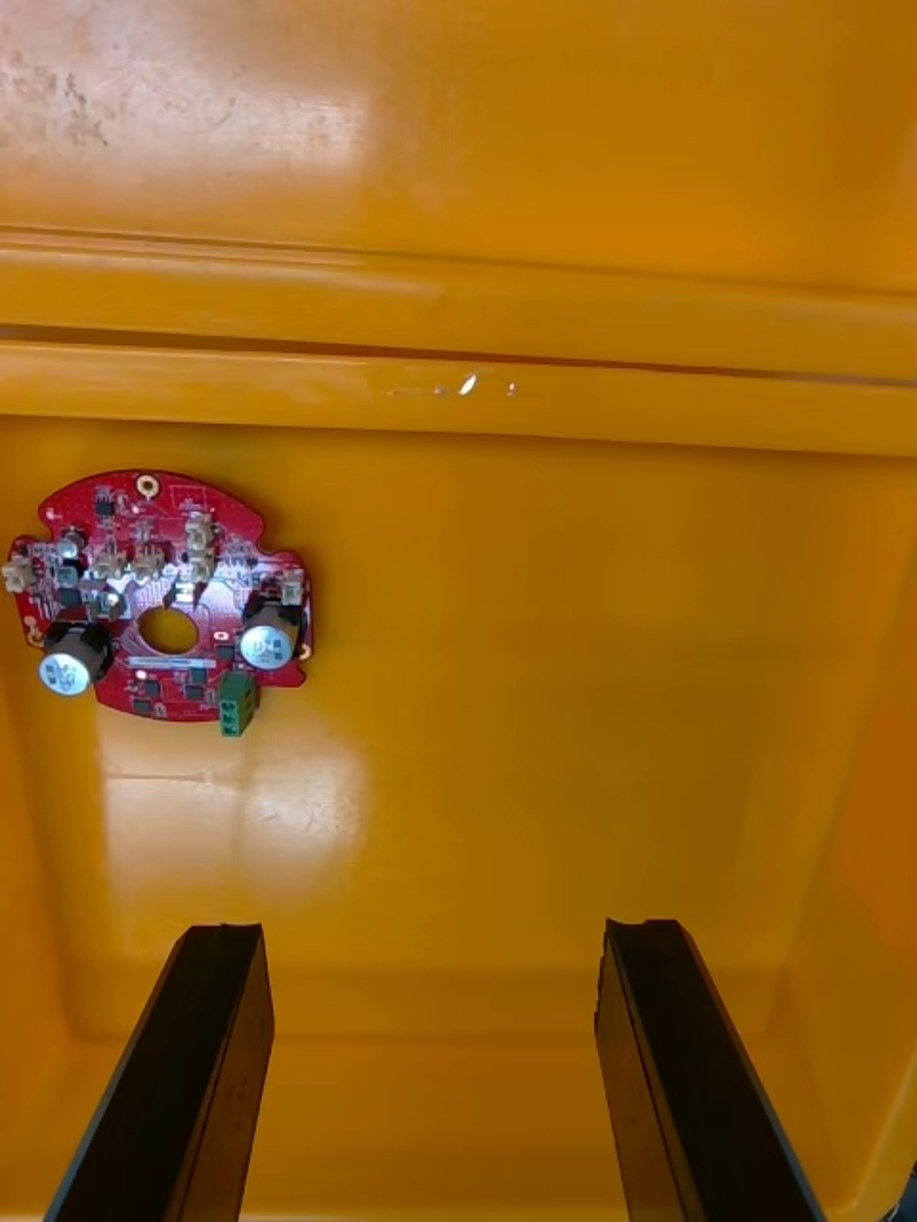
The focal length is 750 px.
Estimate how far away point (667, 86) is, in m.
0.193
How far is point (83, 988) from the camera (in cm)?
30.5
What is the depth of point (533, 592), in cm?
24.4
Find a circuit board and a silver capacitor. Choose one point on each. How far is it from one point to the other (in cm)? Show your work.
Circuit board: pixel (109, 554), depth ≈ 22.2 cm
Silver capacitor: pixel (268, 638), depth ≈ 22.0 cm
Gap across the image ≈ 5.4 cm
Depth gap = 22.2 - 22.0 = 0.2 cm
Straight-line distance = √(gap across the image² + depth gap²) = √(5.4² + 0.2²) = 5.4 cm
